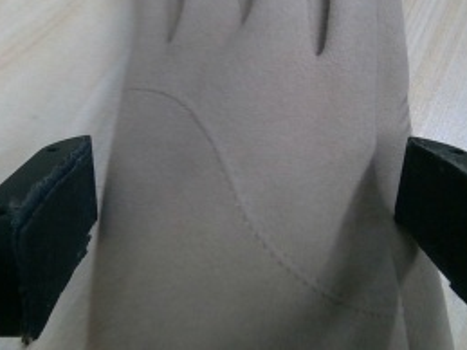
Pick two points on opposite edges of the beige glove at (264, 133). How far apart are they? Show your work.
Actual size ≈ 9.0 cm
Endpoints: (116, 133), (408, 133)
Size in the image = 408 - 116 = 292 px
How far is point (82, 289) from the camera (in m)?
0.097
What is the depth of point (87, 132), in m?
0.129
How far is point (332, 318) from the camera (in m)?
0.095
